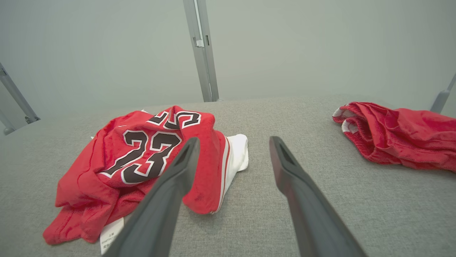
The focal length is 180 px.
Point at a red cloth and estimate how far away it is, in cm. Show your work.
Location: (399, 139)
Edges: (391, 164), (398, 108)
Apparent size = √((398 - 391)² + (164 - 108)²) = 56 px
Physical size ≈ 7.1 cm
Depth = focal length × physical size / apparent size = 180 × 7.1 / 56 = 22.8 cm
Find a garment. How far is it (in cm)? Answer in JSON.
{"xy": [142, 160], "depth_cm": 21.5}
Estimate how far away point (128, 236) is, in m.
0.055
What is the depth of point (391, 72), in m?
0.666
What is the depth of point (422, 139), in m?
0.202
